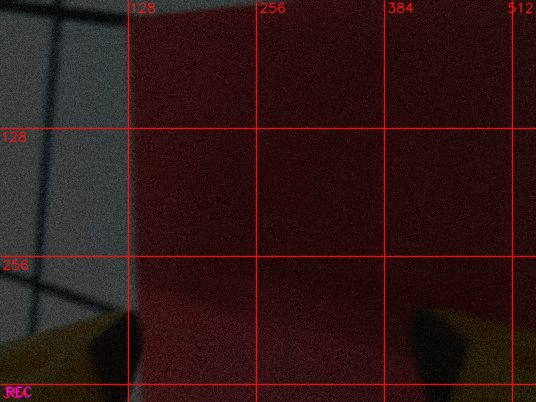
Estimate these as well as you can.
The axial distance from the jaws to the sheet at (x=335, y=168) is 2.2 centimeters.
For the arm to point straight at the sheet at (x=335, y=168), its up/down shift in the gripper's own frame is 3.9 centimeters up.
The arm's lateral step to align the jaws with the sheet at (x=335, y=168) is 1.7 centimeters to the right.
